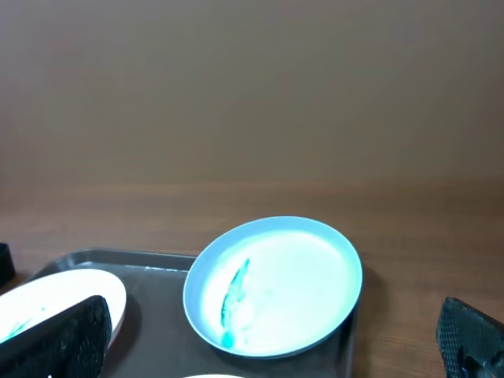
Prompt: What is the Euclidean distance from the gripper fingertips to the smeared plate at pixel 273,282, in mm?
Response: The gap from the gripper tips to the smeared plate at pixel 273,282 is around 277 mm.

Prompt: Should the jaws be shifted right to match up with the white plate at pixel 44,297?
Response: no

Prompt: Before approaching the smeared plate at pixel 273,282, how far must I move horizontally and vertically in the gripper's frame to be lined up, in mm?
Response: To line the gripper up with the smeared plate at pixel 273,282 in its own frame, it should move 2 mm to the left and 172 mm down.

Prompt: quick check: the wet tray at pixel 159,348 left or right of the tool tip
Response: To bring the tool in line with the wet tray at pixel 159,348, nudge it left.

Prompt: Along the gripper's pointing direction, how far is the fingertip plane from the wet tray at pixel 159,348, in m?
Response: The approach-axis offset between the TCP and the wet tray at pixel 159,348 is 0.156 m.

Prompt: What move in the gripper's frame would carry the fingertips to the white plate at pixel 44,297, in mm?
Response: In the end effector's own frame, reaching the white plate at pixel 44,297 takes a move of 270 mm to the left, 210 mm down and 232 mm forward.

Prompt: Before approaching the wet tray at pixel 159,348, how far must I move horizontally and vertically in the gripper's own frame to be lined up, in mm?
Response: The in-plane displacement from the gripper axis to the wet tray at pixel 159,348 amounts to 110 mm to the left and 200 mm down.

